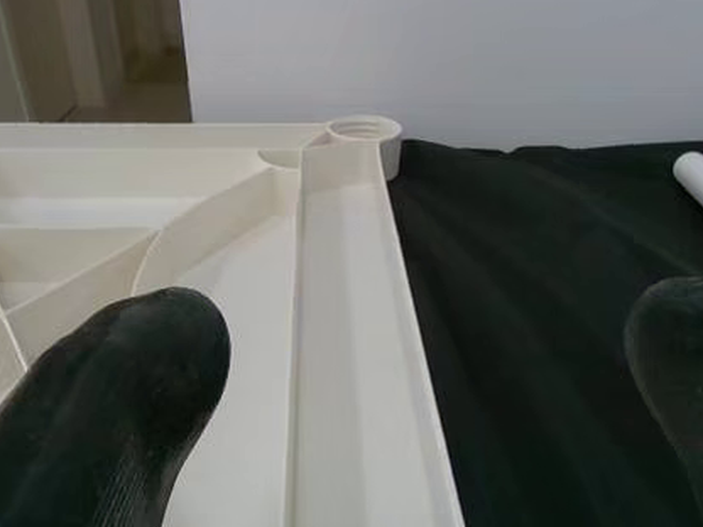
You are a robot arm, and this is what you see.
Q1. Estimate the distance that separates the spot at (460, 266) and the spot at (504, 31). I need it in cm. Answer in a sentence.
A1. A straight line from the spot at (460, 266) to the spot at (504, 31) would be 23.7 centimetres long.

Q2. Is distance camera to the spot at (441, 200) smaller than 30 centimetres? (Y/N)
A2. N.

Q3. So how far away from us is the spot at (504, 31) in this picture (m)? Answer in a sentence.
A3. The range from the camera to the spot at (504, 31) is 0.520 metres.

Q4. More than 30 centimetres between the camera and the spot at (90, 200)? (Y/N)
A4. Y.

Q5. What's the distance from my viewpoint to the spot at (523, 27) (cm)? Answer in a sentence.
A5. The spot at (523, 27) is at a depth of 51.9 centimetres.

